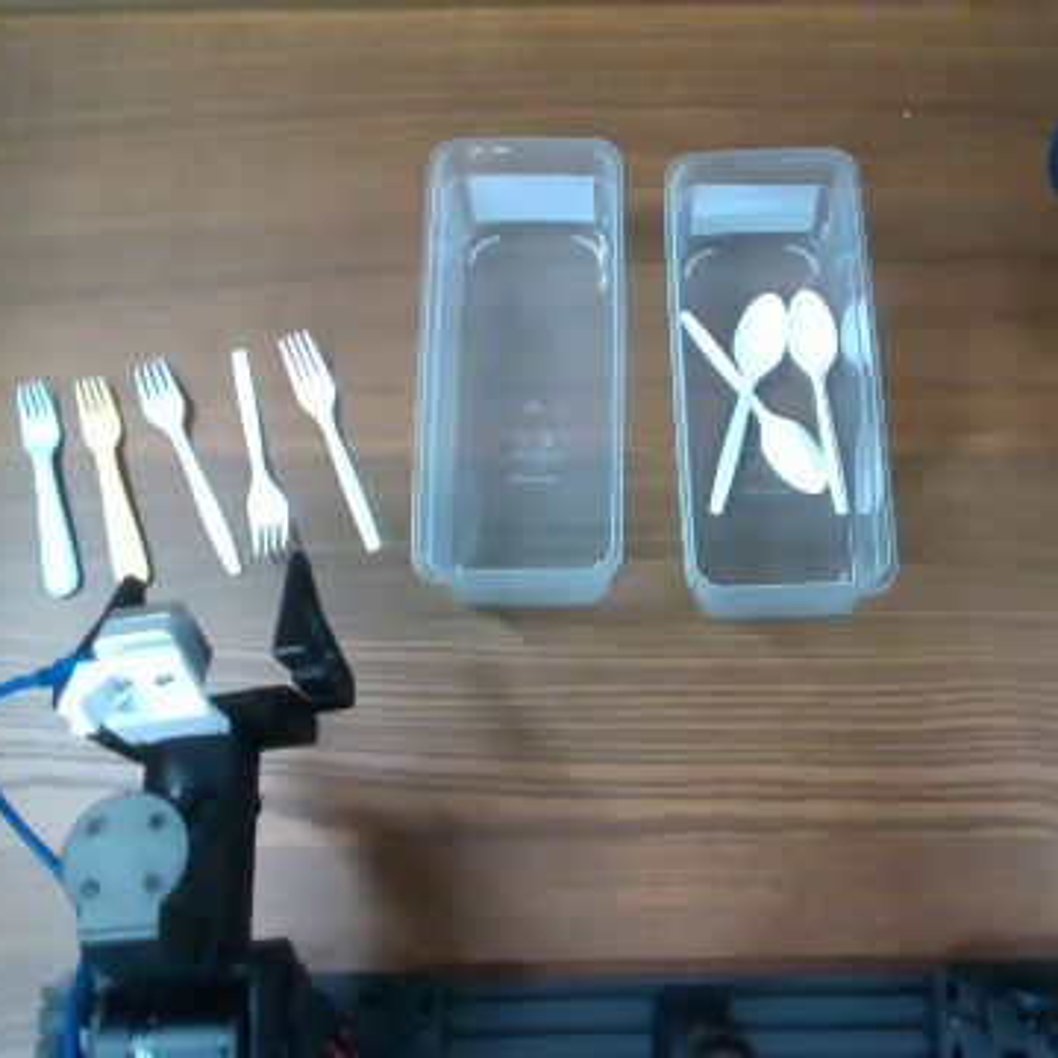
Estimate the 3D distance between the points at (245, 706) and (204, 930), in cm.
11.0
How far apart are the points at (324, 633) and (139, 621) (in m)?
0.111
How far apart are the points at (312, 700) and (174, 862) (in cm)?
15.9
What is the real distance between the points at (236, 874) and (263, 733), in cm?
7.8
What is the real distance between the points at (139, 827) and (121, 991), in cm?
12.1
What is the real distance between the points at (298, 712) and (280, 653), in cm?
4.8
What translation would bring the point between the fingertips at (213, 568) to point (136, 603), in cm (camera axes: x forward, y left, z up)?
0.4, 4.5, -2.0
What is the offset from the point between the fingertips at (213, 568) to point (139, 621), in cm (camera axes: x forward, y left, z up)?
0.6, 4.3, -3.0
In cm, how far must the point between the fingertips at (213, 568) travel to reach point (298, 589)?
6.4
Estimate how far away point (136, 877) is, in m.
0.582
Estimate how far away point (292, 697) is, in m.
0.728
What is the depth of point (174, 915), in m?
0.594
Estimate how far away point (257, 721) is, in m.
0.694
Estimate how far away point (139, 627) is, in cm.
75.8
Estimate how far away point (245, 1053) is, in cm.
62.5
